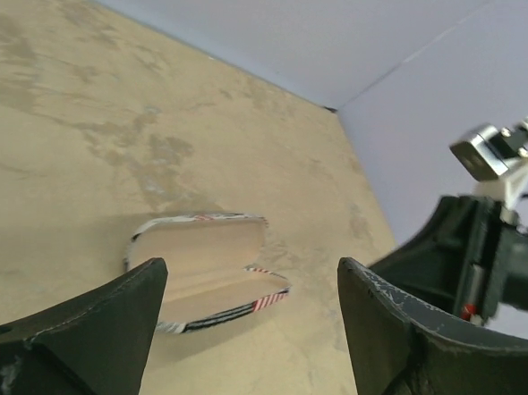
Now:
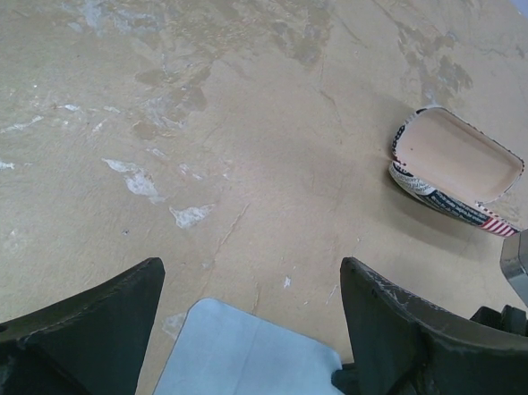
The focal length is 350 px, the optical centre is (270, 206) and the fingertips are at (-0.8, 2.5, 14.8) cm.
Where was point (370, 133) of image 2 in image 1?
[96, 275]
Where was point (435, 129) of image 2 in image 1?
[166, 235]
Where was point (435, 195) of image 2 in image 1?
[189, 328]
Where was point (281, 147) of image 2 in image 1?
out of view
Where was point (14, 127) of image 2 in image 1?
out of view
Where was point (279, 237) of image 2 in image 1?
out of view
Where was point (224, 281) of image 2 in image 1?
out of view
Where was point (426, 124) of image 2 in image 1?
[153, 238]
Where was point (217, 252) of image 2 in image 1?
out of view
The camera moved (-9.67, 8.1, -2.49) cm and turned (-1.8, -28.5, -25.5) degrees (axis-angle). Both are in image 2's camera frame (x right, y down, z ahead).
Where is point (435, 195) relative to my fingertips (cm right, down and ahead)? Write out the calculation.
Match in image 1: (189, 328)
Lens distortion: small
Without the rotation = (189, 328) rotated by (1.8, 28.5, 25.5) degrees = (319, 306)
Parallax in x = 319 - 435 = -116 px
Pixels from centre = 319 - 270 = 49 px
Depth = (focal length * move right - pixels from centre * move ahead) / parallax = (350 * (-9.67) - 49 * (-2.49)) / (-116) = (-3384.5 - (-122.01)) / (-116) = -3262.49 / (-116) = 28.1 cm
Right of the camera ~ 13.4 cm
Down from the camera ~ -0.9 cm
Offset = (right, down, depth) - fingertips = (13.4, -0.9, 28.1) - (-0.8, 2.5, 14.8) = (14.2, -3.4, 13.3) cm
Is that point where the fingertips would close? no
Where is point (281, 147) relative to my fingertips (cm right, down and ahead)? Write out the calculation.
Match in image 1: out of view, so can't triangulate
Estimated depth ~ 27.4 cm
Right of the camera = (x - centre x) * depth / focal length = (281 - 270) * 27.4 / 350 = 0.9 cm
Down from the camera = (y - centre y) * depth / focal length = (147 - 206) * 27.4 / 350 = -4.6 cm
Offset = (right, down, depth) - fingertips = (0.9, -4.6, 27.4) - (-0.8, 2.5, 14.8) = (1.7, -7.1, 12.6) cm
Is that point where the fingertips would close? no
